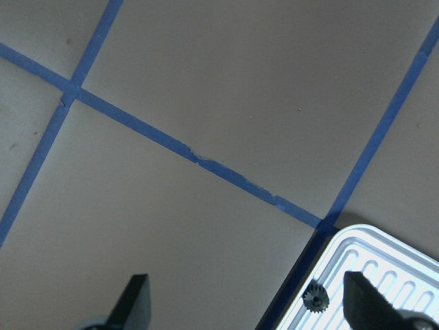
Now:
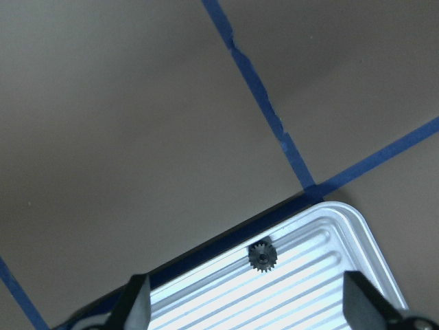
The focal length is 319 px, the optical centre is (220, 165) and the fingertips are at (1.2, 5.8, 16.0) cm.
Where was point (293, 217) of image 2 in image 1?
[322, 254]
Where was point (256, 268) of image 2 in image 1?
[316, 312]
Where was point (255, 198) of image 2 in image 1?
[283, 256]
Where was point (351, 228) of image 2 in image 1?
[370, 235]
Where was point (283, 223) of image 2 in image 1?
[318, 263]
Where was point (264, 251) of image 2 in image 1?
[314, 296]
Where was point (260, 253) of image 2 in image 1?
[312, 297]
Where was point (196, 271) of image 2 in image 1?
out of view
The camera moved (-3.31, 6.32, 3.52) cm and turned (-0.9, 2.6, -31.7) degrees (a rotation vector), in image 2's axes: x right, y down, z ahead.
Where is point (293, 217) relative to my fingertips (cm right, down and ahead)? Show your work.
Same point in image 1: (322, 254)
Lens distortion: small
Without the rotation = (322, 254) rotated by (0.9, -2.6, 31.7) degrees = (247, 284)
Disparity in y = 284 - 217 = 67 px
Pixels from centre = 284 - 165 = 119 px
Depth = (focal length · move down - pixels from centre · move ahead) / disparity = (319 · 6.32 - 119 · 3.52) / 67 = (2016.08 - 418.88) / 67 = 1597.2 / 67 = 23.8 cm
Right of the camera = (x - centre x) · depth / focal length = (293 - 220) · 23.8 / 319 = 5.4 cm
Down from the camera = (y - centre y) · depth / focal length = (217 - 165) · 23.8 / 319 = 3.9 cm
Offset = (right, down, depth) - fingertips = (5.4, 3.9, 23.8) - (1.2, 5.8, 16.0) = (4.2, -1.9, 7.8) cm
Is that point where the fingertips would close? no
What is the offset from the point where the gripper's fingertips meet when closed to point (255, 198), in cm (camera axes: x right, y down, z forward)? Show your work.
Same point in image 1: (283, 256)
Lens distortion: small
Without the rotation = (283, 256) rotated by (0.9, -2.6, 31.7) degrees = (213, 266)
Disparity in y = 266 - 198 = 68 px
Pixels from centre = 266 - 165 = 101 px
Depth = (focal length · move down - pixels from centre · move ahead) / disparity = (319 · 6.32 - 101 · 3.52) / 68 = (2016.08 - 355.52) / 68 = 1660.56 / 68 = 24.4 cm
Right of the camera = (x - centre x) · depth / focal length = (255 - 220) · 24.4 / 319 = 2.7 cm
Down from the camera = (y - centre y) · depth / focal length = (198 - 165) · 24.4 / 319 = 2.5 cm
Offset = (right, down, depth) - fingertips = (2.7, 2.5, 24.4) - (1.2, 5.8, 16.0) = (1.5, -3.3, 8.4) cm
Is that point where the fingertips would close? no
